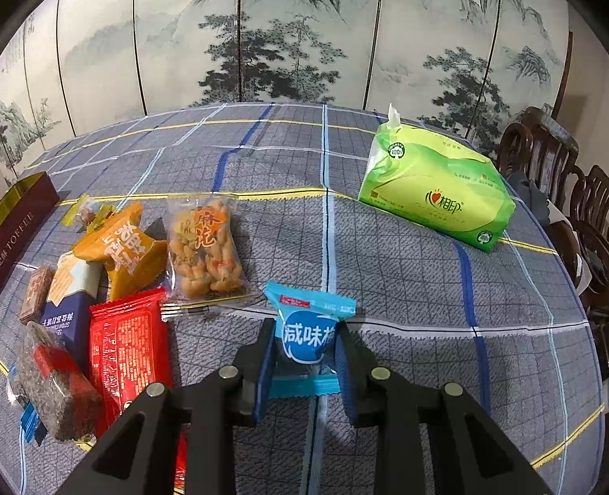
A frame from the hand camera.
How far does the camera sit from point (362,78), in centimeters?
77.0 centimeters.
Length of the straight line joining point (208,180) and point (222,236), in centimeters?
10.8 centimeters.
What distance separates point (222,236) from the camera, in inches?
5.6 inches.
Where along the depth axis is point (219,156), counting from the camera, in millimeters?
242 millimeters.
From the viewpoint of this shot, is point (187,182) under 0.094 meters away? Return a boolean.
False
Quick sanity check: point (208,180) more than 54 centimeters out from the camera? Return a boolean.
False
